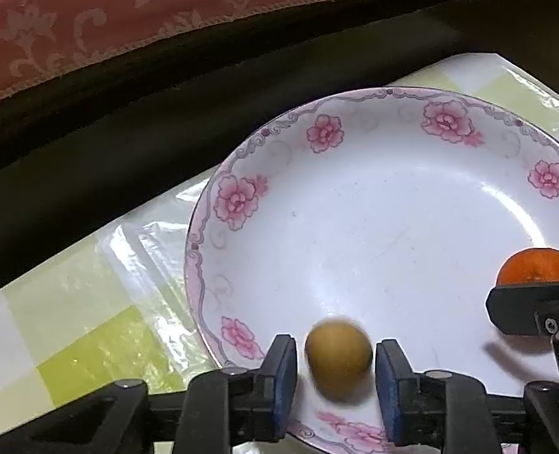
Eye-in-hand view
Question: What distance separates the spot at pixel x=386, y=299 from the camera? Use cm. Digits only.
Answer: 20.0

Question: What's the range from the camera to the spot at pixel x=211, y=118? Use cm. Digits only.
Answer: 25.3

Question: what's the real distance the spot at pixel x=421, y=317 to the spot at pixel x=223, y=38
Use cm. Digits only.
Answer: 16.8

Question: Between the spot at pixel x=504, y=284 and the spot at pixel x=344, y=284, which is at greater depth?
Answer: spot at pixel x=344, y=284

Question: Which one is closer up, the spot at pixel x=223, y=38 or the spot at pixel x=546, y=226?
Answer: spot at pixel x=546, y=226

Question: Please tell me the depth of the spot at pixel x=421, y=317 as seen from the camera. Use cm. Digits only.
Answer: 19.3

